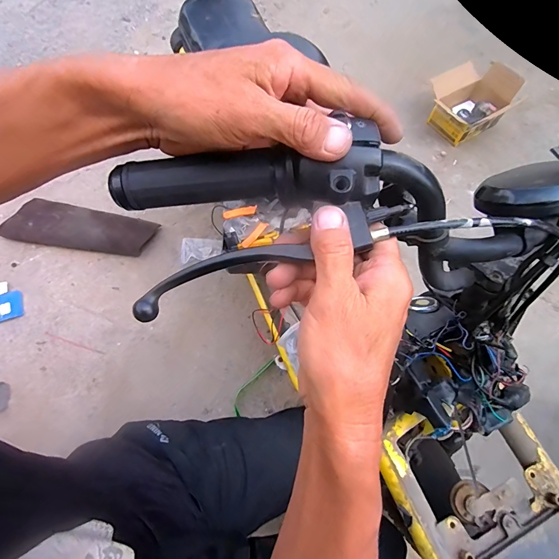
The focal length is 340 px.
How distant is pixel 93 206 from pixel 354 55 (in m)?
1.48

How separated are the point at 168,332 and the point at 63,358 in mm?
331

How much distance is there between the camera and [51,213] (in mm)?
1211

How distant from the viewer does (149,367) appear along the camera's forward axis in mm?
1100

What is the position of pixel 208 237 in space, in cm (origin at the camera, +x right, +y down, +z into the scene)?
(-27.8, -16.3, 133.1)

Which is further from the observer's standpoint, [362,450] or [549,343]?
[549,343]

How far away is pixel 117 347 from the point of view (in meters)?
1.12

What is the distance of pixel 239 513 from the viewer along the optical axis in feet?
1.68

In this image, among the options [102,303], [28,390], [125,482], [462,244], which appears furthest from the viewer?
[102,303]

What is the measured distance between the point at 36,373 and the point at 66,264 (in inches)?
15.00

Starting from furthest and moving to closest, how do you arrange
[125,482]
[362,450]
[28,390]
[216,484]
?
1. [28,390]
2. [216,484]
3. [125,482]
4. [362,450]

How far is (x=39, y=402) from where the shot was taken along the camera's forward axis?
1.02 metres

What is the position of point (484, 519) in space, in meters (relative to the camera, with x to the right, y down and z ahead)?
(0.310, 0.365, 0.515)

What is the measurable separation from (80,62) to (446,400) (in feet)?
1.61

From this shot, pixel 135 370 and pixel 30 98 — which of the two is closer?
pixel 30 98

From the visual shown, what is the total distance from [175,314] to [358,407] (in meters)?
1.07

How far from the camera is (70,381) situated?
1.06 meters

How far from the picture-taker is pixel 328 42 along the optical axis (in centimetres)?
175.4

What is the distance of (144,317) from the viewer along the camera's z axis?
0.23 meters

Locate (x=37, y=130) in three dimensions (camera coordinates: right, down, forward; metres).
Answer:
(-0.157, -0.097, 0.220)

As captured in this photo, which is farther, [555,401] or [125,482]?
[555,401]

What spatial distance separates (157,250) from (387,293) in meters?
1.21

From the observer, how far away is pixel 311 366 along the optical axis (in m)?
0.19
